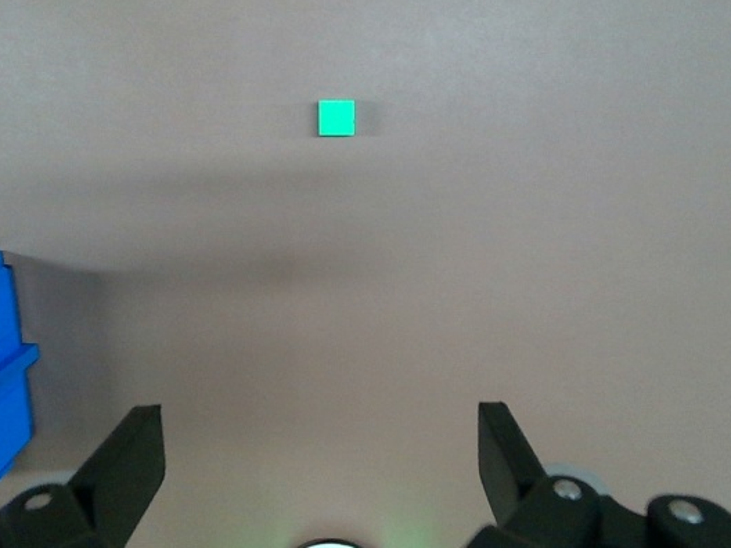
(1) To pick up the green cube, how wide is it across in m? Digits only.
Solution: 0.037
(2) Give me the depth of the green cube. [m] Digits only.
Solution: 0.548
